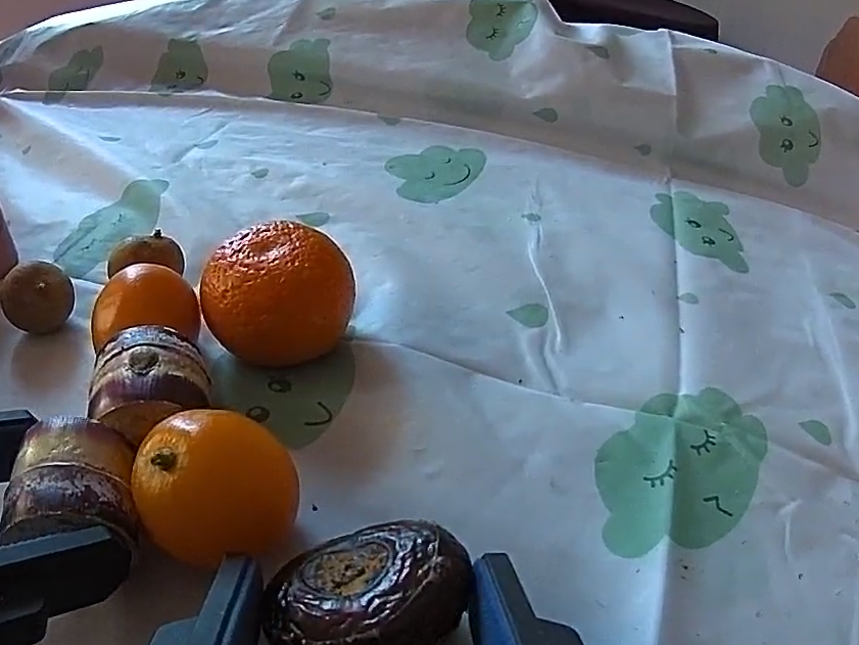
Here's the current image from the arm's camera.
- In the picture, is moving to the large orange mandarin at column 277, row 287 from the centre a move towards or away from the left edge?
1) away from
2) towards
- 2
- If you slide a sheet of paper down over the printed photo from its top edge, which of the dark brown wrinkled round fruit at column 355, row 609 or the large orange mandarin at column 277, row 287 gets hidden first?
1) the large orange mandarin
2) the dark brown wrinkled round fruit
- 1
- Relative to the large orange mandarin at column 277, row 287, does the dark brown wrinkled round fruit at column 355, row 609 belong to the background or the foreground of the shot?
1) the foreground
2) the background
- 1
